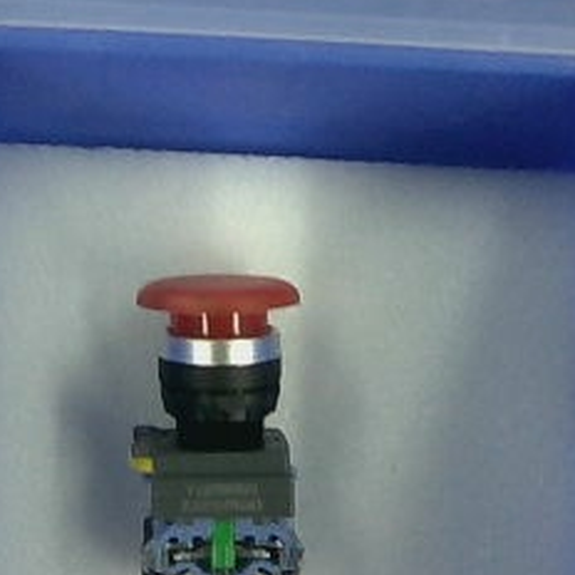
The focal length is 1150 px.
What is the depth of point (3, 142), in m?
0.292
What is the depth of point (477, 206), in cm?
30.1
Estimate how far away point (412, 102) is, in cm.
27.5
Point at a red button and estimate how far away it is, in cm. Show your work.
Location: (211, 306)
Endpoints: (142, 304), (286, 304)
Size in pixels = 286 − 142 = 144 px
True size ≈ 3.3 cm
Distance = focal length × true size ÷ size in pixels = 1150 × 3.3 ÷ 144 = 26.4 cm
